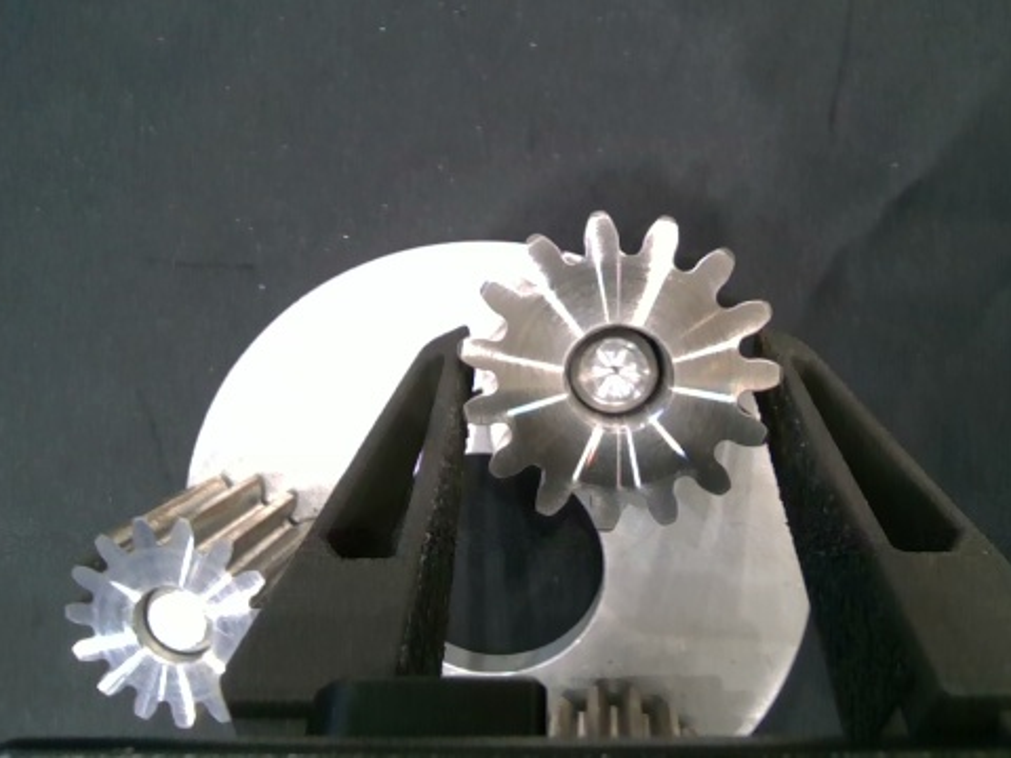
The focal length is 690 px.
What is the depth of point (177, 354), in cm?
15.2
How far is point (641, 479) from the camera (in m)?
0.103
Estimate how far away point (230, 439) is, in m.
0.148
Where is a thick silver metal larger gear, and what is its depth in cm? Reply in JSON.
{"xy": [626, 375], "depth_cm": 10.3}
